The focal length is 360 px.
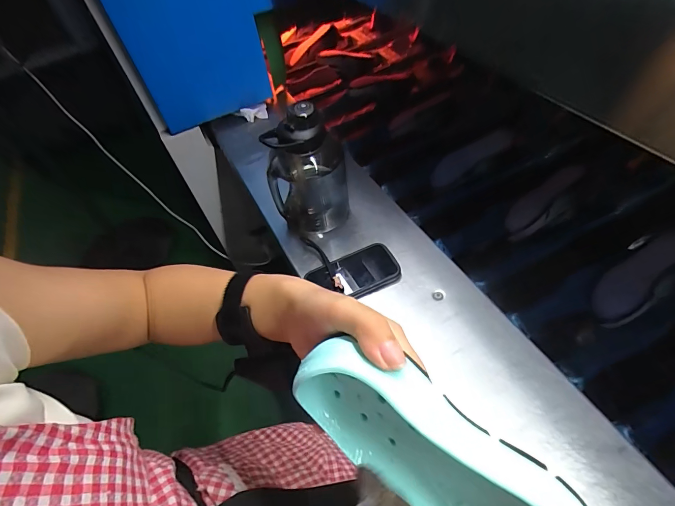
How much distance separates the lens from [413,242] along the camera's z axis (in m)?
0.628

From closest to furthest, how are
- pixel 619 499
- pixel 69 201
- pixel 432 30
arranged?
1. pixel 619 499
2. pixel 432 30
3. pixel 69 201

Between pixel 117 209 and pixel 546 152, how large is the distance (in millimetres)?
2025

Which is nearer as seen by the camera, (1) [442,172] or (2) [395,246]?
(2) [395,246]

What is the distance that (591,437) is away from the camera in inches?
17.06

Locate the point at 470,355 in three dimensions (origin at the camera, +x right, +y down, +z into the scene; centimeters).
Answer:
(18.7, 14.5, 50.7)

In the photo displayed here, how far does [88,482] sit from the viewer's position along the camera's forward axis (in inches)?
7.80

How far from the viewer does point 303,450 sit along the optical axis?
46.5 cm

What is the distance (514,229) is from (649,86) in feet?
0.899

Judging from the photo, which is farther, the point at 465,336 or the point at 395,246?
the point at 395,246

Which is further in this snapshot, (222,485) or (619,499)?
(619,499)

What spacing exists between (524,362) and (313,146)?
1.435ft

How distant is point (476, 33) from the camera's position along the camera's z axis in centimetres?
100.1

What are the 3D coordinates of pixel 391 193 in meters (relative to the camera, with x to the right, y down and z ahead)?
(0.117, -0.129, 0.785)

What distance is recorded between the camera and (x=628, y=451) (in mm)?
422

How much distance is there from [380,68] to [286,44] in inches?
15.88

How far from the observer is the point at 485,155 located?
2.524 ft

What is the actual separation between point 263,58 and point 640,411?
156.0 cm

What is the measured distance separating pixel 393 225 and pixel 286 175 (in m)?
0.215

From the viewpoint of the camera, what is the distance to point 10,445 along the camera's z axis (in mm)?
166

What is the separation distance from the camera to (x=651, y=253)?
1.896 feet

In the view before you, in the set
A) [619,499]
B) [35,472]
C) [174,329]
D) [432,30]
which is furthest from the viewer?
[432,30]

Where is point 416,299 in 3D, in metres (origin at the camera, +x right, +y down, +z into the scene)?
(0.125, 0.074, 0.571)
